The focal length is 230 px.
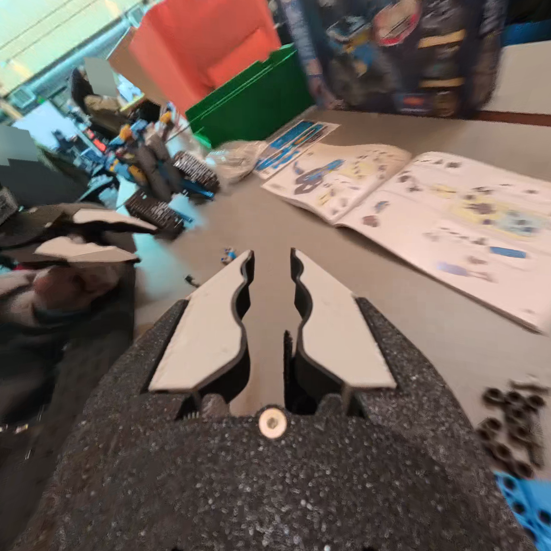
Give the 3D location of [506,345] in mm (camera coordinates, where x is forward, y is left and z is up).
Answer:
(143, -143, -43)

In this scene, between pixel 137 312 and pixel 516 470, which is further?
pixel 137 312

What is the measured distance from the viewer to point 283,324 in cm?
21.9

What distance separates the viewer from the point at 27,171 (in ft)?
3.570

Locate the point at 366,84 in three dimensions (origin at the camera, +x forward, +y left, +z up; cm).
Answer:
(36.2, -14.2, 29.9)

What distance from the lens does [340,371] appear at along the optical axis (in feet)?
0.218

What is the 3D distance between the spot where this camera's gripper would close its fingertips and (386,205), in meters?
0.151

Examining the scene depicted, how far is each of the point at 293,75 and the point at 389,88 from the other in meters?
0.241

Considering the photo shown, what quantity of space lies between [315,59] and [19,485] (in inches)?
26.67

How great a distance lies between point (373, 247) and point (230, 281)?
17.5 centimetres

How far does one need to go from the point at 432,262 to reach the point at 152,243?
44.9 cm

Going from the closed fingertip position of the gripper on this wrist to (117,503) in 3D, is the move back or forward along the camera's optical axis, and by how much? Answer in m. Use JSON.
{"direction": "back", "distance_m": 0.112}

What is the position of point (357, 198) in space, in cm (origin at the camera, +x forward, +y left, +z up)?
(27.1, -9.6, 9.0)

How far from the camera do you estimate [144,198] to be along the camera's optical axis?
0.392m

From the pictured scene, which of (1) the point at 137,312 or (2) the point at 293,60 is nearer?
(1) the point at 137,312

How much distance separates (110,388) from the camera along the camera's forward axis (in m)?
0.062

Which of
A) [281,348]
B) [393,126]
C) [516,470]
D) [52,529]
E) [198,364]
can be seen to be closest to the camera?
[52,529]

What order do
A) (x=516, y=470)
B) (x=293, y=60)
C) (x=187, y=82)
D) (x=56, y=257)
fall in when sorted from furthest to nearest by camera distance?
(x=187, y=82), (x=293, y=60), (x=56, y=257), (x=516, y=470)

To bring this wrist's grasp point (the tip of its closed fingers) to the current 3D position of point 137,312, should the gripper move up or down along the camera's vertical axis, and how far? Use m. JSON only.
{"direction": "down", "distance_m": 0.068}

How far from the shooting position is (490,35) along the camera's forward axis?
235 mm

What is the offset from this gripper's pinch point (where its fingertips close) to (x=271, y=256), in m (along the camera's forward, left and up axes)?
(0.130, 0.004, 0.007)

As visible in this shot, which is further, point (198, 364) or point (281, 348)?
point (281, 348)

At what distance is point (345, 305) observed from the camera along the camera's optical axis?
9.0cm

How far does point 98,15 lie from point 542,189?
272.23 inches

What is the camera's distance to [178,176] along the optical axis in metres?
0.426

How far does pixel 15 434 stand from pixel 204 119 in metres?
0.537

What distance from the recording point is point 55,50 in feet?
13.469
